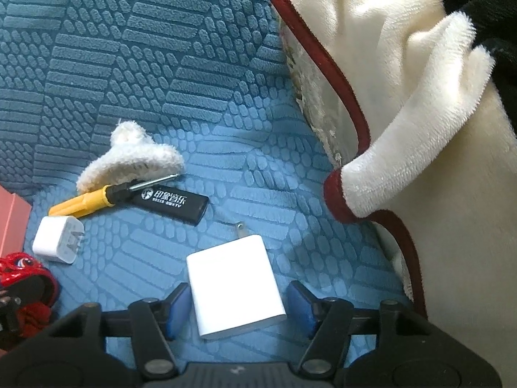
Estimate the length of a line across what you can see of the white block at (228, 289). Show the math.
True size ≈ 4.3 cm
Edge pixels: (193, 301), (273, 276)
Size in pixels = √((273 − 193)² + (301 − 276)²) = 84 px
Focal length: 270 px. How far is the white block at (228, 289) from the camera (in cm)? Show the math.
Distance = focal length × true size / size in pixels = 270 × 4.3 / 84 = 13.8 cm
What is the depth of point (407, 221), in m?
0.119
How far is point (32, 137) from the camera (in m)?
0.208
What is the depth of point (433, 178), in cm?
8.8
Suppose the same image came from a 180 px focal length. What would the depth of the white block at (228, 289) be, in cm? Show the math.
Distance = focal length × true size / size in pixels = 180 × 4.3 / 84 = 9.2 cm
